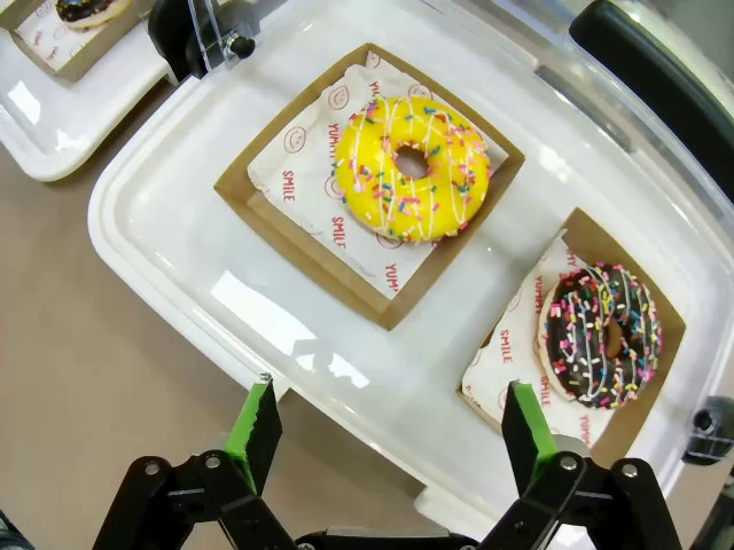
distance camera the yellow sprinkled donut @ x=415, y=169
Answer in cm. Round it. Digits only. 25
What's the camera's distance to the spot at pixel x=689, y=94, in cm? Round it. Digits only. 7
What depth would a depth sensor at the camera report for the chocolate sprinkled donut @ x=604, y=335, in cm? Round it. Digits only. 23
